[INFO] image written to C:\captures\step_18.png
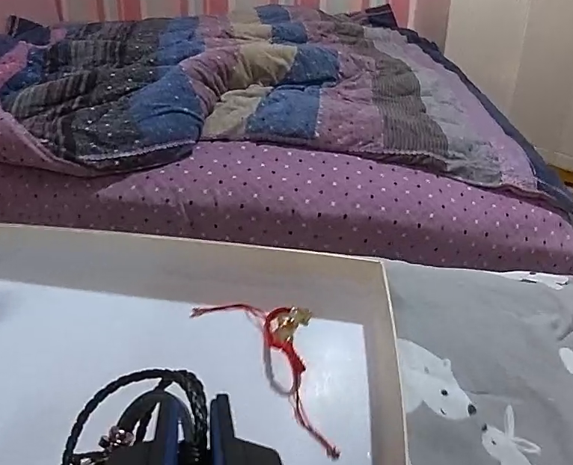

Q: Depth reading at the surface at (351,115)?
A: The depth of the surface at (351,115) is 1122 millimetres.
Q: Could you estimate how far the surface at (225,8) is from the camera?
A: Looking through the camera, the surface at (225,8) is about 2496 millimetres away.
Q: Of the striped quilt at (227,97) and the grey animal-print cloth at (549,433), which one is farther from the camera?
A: Of the grey animal-print cloth at (549,433) and the striped quilt at (227,97), the more distant from the viewpoint is the striped quilt.
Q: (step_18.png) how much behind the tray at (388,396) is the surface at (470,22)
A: From the camera, the surface at (470,22) is more distant than the tray at (388,396) by 1700 millimetres.
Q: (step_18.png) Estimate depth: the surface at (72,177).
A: The surface at (72,177) lies at roughly 922 millimetres from the camera.
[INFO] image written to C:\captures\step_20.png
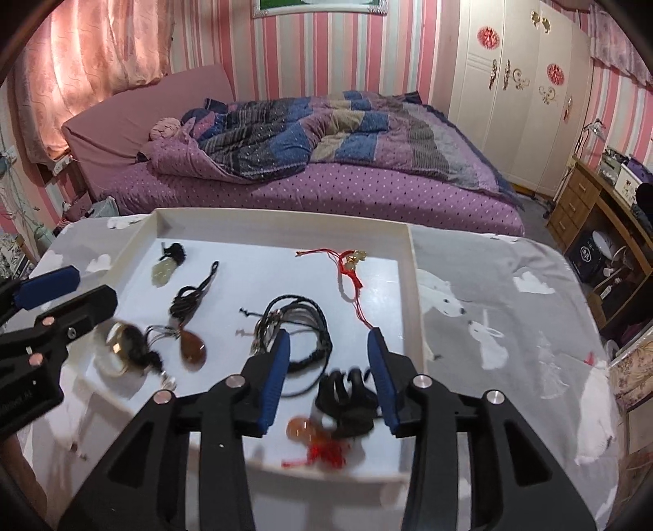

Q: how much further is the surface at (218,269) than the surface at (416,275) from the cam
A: Measured from the camera, the surface at (218,269) sits behind the surface at (416,275) by 43 millimetres.
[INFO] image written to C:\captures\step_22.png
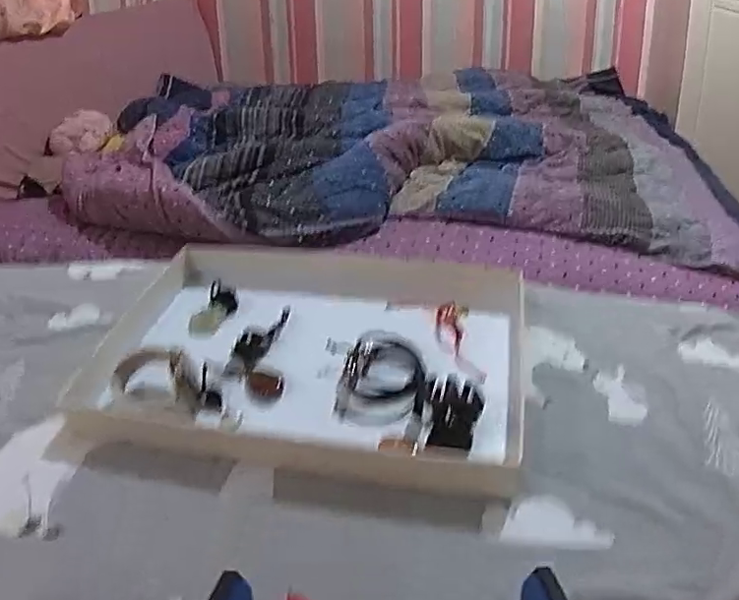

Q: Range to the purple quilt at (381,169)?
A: From the lens, the purple quilt at (381,169) is about 1349 millimetres away.
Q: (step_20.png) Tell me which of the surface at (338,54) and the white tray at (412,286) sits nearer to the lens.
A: Out of the surface at (338,54) and the white tray at (412,286), closest to the camera is the white tray at (412,286).
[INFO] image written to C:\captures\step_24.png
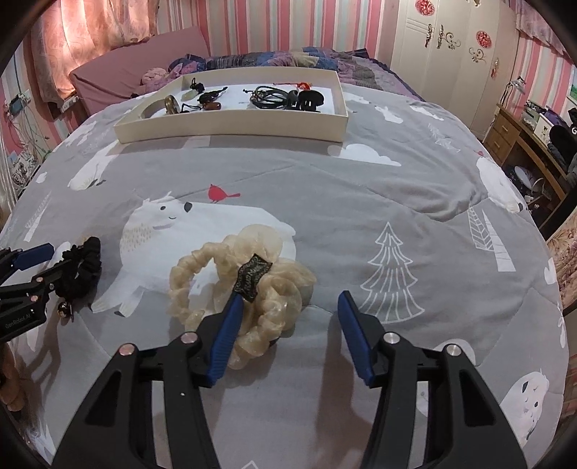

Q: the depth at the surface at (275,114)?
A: The distance from the camera to the surface at (275,114) comes out to 209 millimetres.
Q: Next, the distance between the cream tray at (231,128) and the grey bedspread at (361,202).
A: From the cream tray at (231,128) to the grey bedspread at (361,202) it is 167 millimetres.
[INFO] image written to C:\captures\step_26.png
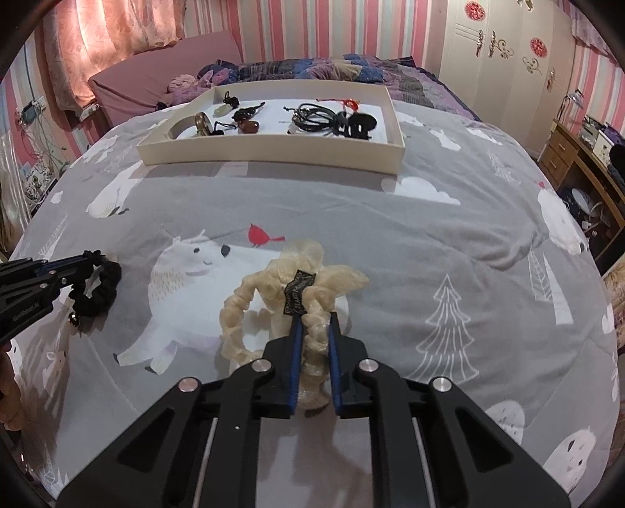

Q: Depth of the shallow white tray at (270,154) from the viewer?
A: Looking through the camera, the shallow white tray at (270,154) is about 227 millimetres away.
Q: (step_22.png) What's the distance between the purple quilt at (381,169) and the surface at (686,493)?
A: The segment joining the purple quilt at (381,169) and the surface at (686,493) has a length of 1096 millimetres.
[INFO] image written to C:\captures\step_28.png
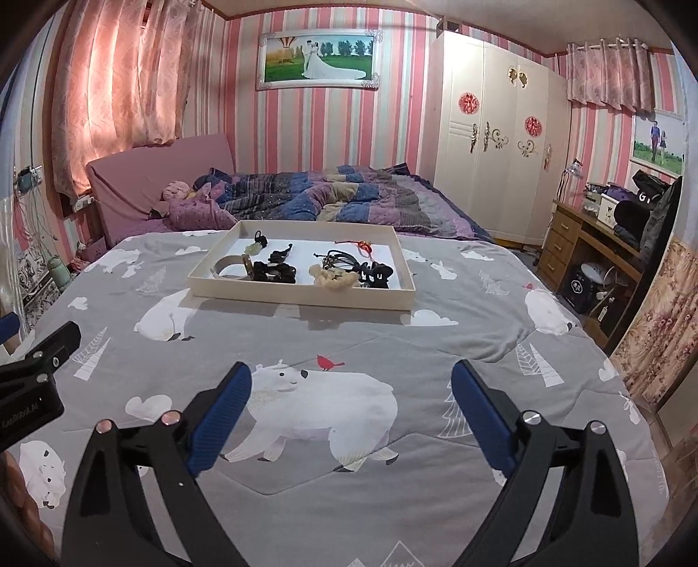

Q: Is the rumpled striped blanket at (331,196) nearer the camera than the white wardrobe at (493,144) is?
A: yep
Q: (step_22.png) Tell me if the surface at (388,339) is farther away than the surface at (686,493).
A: yep
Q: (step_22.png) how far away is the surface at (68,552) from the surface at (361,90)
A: The direct distance between the surface at (361,90) and the surface at (68,552) works out to 2338 millimetres.
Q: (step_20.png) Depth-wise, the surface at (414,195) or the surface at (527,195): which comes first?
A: Comparing how far the surface at (414,195) and the surface at (527,195) are from the camera, the nearer is the surface at (414,195).
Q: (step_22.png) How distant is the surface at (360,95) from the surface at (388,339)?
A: The distance separating the surface at (388,339) and the surface at (360,95) is roughly 2027 millimetres.
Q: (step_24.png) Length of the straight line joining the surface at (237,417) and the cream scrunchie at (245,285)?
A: The Euclidean distance from the surface at (237,417) to the cream scrunchie at (245,285) measures 76 millimetres.
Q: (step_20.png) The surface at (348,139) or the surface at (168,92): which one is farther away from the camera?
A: Ranking the surface at (348,139) and the surface at (168,92) by depth, the farther comes out as the surface at (168,92).
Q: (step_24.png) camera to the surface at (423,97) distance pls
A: From the lens, the surface at (423,97) is about 1734 millimetres away.
